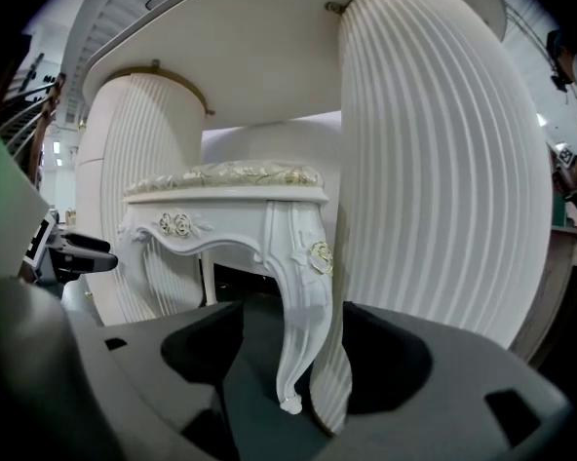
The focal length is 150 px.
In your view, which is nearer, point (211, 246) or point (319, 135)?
point (211, 246)

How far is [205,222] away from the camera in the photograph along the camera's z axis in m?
0.142

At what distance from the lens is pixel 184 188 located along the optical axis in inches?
5.56

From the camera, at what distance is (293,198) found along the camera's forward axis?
0.113 m

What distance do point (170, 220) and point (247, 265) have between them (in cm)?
54.0

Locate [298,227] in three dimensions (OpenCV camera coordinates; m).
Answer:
(0.008, -0.002, 0.115)

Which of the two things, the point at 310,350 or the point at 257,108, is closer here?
the point at 310,350

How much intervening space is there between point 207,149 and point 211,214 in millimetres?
727

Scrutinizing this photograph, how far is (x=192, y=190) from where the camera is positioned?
0.450ft

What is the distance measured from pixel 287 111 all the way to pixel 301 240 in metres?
0.540

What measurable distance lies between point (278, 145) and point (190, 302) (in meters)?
0.658

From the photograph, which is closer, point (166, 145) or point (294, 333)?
point (294, 333)

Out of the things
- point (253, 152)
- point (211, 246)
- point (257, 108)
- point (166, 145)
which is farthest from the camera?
point (253, 152)

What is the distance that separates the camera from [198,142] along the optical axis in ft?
1.321

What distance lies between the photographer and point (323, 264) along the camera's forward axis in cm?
11.1

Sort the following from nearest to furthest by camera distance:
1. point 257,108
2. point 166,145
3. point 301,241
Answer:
1. point 301,241
2. point 166,145
3. point 257,108

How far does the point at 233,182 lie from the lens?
0.124m

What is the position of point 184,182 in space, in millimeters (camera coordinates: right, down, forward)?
(-114, -52, 139)

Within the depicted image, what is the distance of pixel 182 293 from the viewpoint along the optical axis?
14.57 inches

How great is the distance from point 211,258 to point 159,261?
16.5 cm

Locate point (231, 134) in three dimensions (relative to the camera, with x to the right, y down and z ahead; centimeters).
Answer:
(-26.7, -44.2, 59.0)

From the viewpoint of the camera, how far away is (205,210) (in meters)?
0.140

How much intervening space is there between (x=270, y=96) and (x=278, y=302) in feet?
2.452
